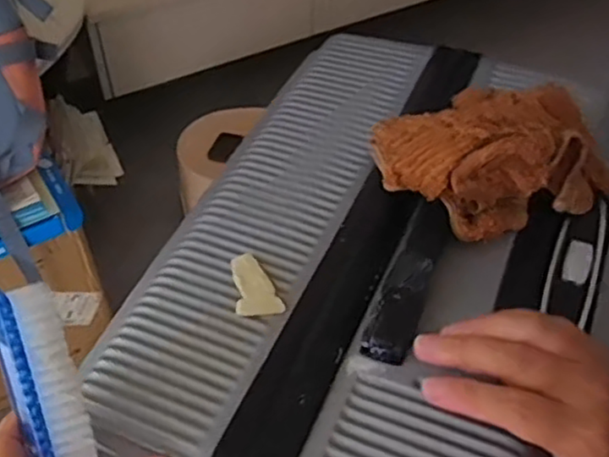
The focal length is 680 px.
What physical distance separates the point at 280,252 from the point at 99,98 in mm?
1074

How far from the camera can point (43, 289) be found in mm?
301

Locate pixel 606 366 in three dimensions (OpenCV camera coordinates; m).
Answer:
(0.153, 0.073, 0.359)

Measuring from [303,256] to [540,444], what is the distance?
0.177 meters

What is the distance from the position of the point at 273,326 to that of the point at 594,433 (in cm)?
17.4

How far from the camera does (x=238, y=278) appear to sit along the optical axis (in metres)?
0.417

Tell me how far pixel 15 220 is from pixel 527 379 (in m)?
0.728

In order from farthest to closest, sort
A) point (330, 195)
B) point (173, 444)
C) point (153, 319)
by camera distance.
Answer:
point (330, 195)
point (153, 319)
point (173, 444)

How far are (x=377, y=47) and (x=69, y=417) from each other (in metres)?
0.414

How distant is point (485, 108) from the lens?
1.503 ft

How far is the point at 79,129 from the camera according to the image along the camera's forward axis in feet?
4.263

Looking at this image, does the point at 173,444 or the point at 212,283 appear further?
the point at 212,283

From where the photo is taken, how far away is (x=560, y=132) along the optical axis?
0.449 meters

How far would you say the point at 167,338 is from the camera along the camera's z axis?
38.5cm

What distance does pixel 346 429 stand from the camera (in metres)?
0.349

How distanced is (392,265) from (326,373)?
82 millimetres

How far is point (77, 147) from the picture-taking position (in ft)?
4.107

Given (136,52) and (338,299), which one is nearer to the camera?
(338,299)

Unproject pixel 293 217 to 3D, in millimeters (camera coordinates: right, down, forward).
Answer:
(-9, -6, 461)

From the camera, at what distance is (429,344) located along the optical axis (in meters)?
0.358

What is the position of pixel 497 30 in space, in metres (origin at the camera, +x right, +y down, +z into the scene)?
(0.549, -0.564, 2.092)

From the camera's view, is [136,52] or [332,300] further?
[136,52]

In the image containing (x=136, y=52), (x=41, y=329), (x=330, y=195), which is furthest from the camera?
(x=136, y=52)
